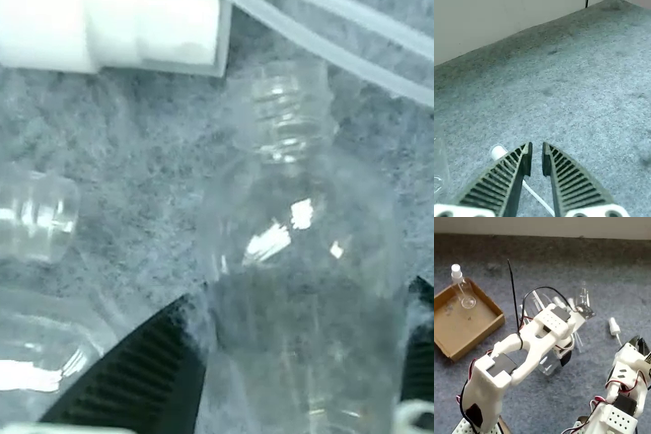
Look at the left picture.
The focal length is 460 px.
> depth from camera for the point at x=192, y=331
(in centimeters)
11.1 cm
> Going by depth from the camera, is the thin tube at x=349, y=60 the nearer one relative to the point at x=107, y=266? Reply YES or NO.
YES
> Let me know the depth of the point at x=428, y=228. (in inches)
4.4 in
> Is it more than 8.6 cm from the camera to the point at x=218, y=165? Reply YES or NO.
YES
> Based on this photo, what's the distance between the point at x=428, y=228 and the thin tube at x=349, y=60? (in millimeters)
47 mm
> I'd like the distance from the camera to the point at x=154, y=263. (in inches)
4.9 in
